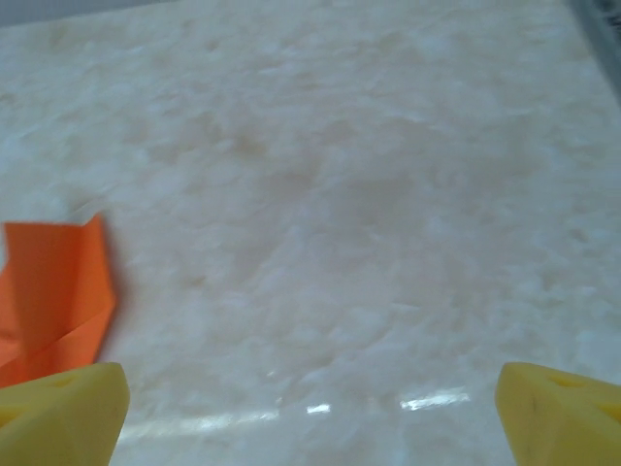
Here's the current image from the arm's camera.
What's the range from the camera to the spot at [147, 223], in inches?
12.6 in
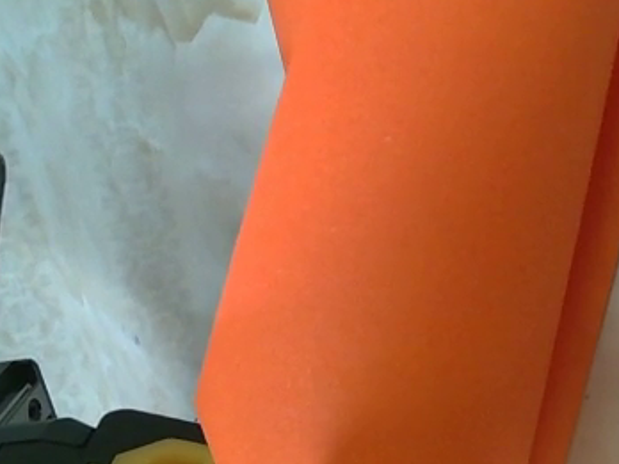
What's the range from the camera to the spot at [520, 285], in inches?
3.2 in
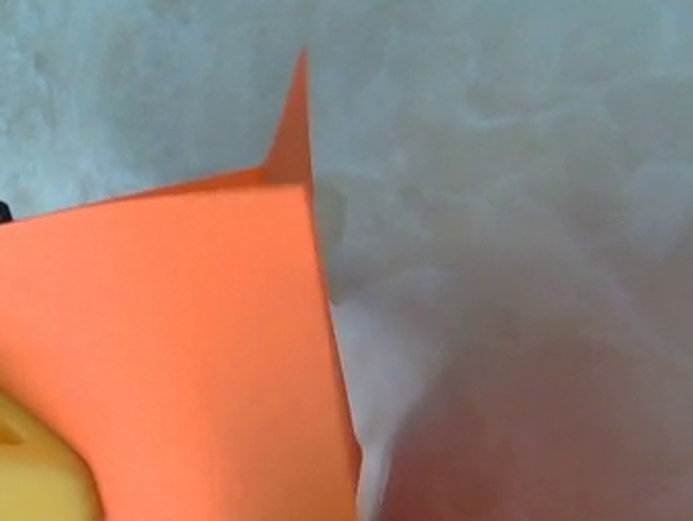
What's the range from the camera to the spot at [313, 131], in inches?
7.6 in
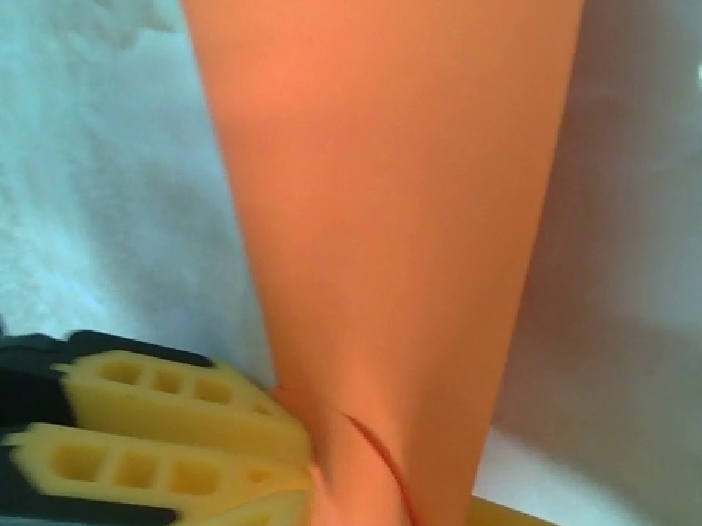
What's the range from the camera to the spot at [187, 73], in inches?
5.6 in
